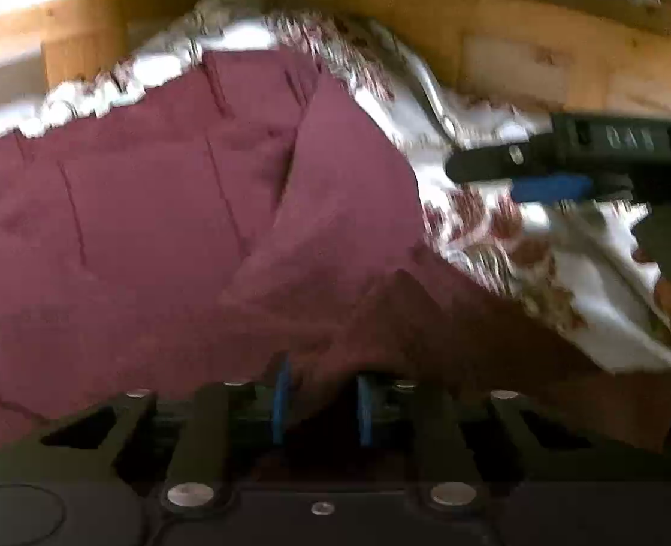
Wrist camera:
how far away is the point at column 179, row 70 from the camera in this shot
About 0.421 m

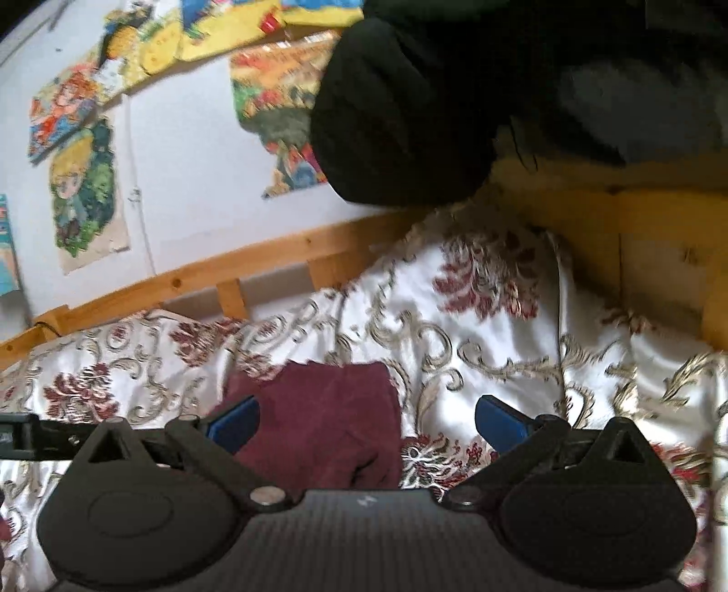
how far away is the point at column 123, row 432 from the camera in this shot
About 0.067 m

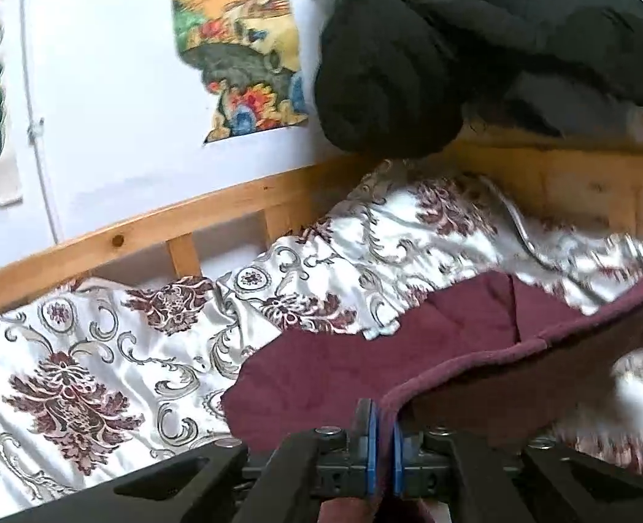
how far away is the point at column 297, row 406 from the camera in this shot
About 0.483 m

